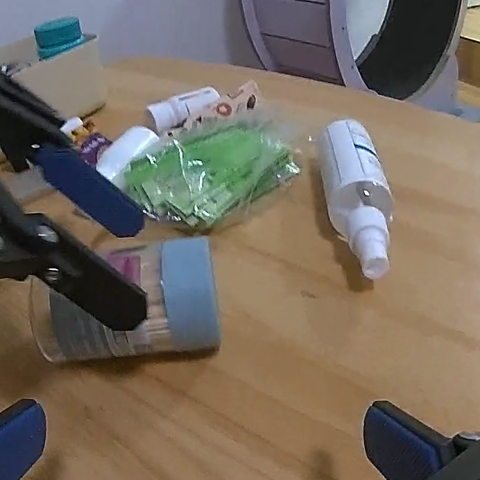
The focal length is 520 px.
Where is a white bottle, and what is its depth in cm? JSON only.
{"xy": [356, 191], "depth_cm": 27.0}
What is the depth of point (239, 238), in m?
0.299
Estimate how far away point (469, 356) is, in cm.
21.7
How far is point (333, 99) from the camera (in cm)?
44.3
